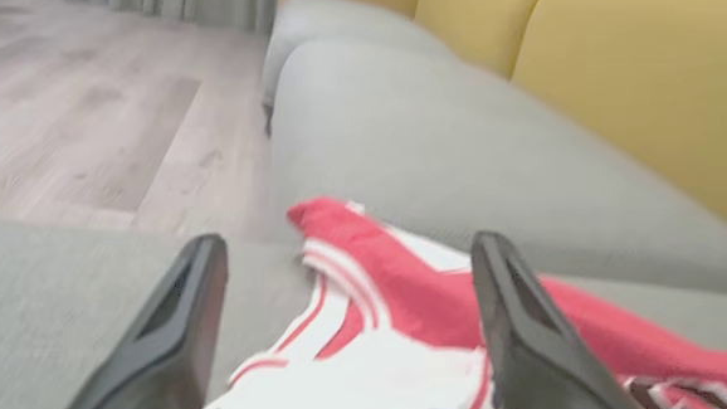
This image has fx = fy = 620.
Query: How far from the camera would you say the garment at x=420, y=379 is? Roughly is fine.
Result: I'd estimate 0.25 m.
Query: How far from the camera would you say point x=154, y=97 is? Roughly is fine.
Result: I'd estimate 1.96 m.
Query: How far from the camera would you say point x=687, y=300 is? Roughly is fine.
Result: I'd estimate 0.49 m.
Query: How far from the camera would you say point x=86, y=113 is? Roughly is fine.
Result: I'd estimate 1.67 m.
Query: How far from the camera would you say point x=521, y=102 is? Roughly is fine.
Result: I'd estimate 1.24 m.
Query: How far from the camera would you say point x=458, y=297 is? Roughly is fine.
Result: I'd estimate 0.33 m.
